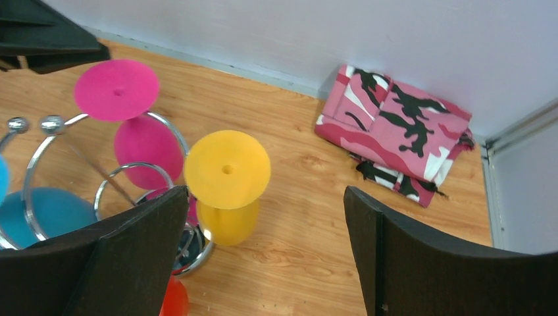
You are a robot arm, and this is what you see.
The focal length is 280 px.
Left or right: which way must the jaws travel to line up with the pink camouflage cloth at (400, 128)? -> right
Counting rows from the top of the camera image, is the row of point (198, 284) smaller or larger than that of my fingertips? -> larger
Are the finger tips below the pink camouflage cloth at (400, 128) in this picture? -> yes
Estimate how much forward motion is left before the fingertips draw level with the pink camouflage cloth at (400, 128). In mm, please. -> 286
